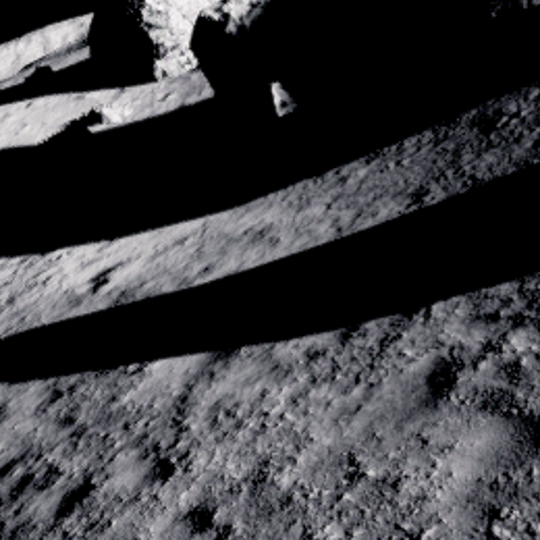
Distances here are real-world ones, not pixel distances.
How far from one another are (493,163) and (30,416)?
10036mm

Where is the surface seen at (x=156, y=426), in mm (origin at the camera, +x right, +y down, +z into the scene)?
(-1414, 2007, 8162)

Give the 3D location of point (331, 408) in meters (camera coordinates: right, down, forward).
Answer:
(0.67, 1.53, 7.01)

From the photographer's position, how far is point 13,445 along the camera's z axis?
29.8 feet

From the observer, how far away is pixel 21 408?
34.1 ft

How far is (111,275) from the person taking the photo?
16.8 meters

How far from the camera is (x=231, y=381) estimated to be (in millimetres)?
8792

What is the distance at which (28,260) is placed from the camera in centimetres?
2053

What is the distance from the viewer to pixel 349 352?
8327 mm

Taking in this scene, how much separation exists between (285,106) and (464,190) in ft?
23.3

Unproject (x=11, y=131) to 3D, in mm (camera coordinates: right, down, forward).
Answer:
(-12157, -6081, 33822)

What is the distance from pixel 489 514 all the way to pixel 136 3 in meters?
34.6

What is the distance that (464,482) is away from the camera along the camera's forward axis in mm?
4927

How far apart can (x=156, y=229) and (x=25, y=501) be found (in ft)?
43.4

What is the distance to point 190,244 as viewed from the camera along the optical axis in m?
17.4

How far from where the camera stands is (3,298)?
1756 cm

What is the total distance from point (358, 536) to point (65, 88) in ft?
119
